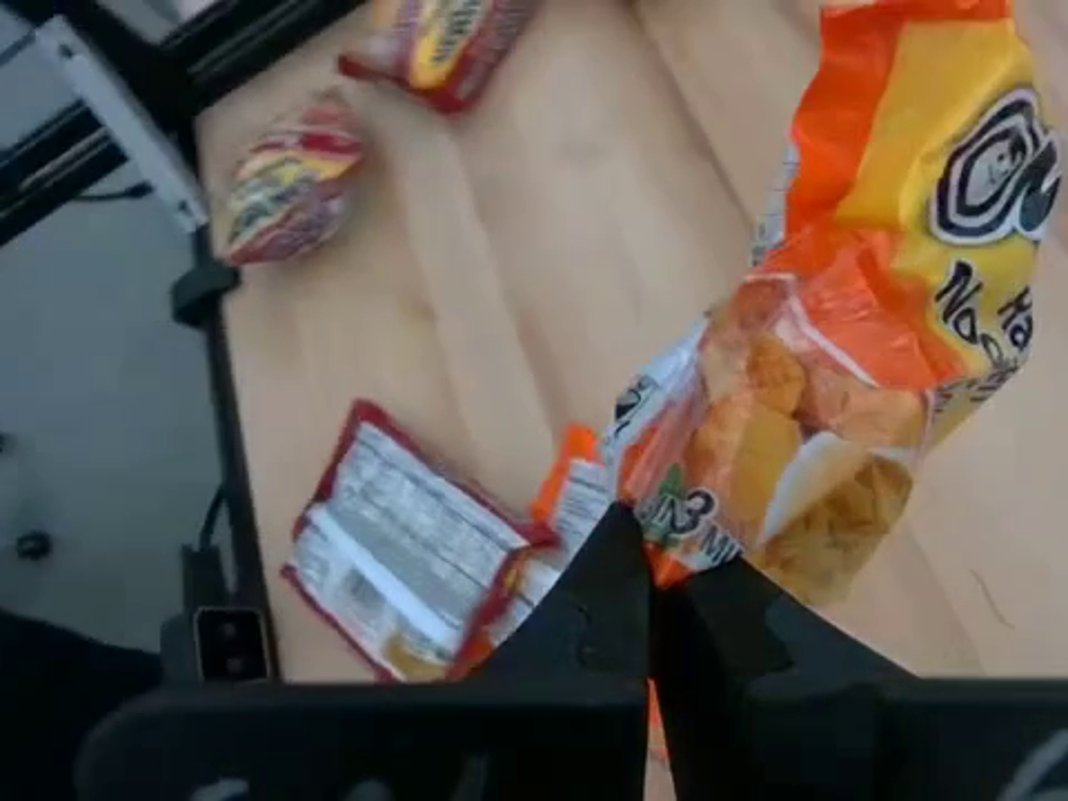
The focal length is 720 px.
what is distance of the packet seen at (288,201) to the camera
Measure in cm. Format: JSON
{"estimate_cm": 44.0}
Sanity check: how long is the packet seen at (288,201) really? Measure in cm. Format: JSON
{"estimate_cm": 11.7}
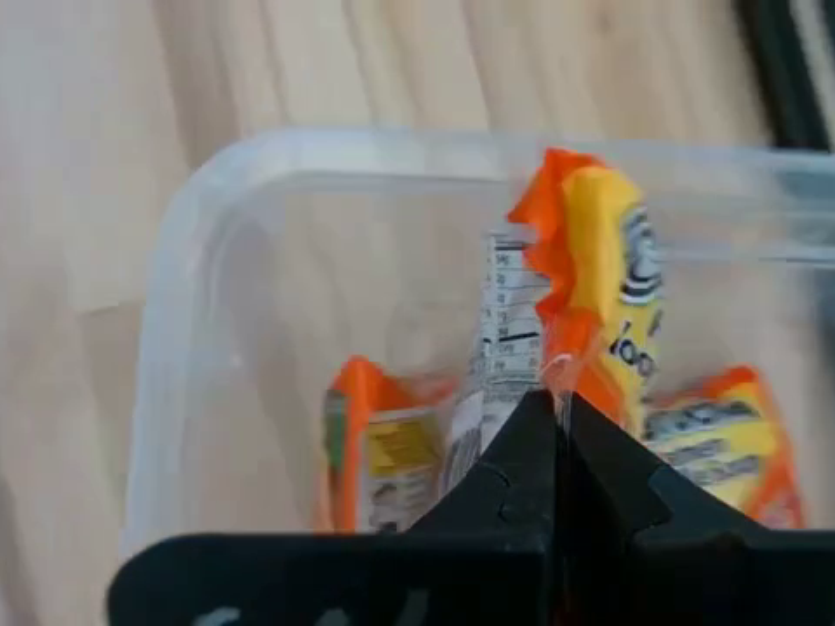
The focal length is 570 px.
what is distance of the red-and-yellow packet seen at (595,253) to the camera
Measure in cm. Format: JSON
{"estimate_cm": 11.4}
Sanity check: how long is the red-and-yellow packet seen at (595,253) really? Measure in cm. Format: JSON
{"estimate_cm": 6.1}
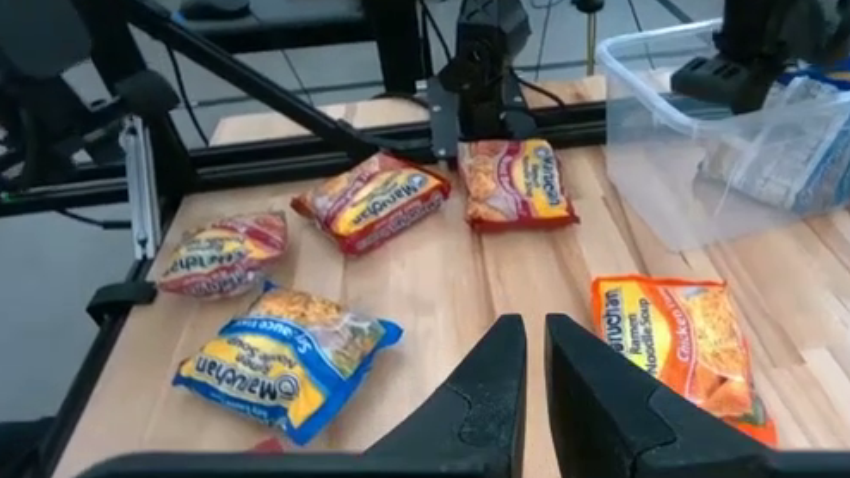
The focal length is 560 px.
what is distance of the orange packet seen at (511,172) to the camera
Measure in cm. Format: JSON
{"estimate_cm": 59.2}
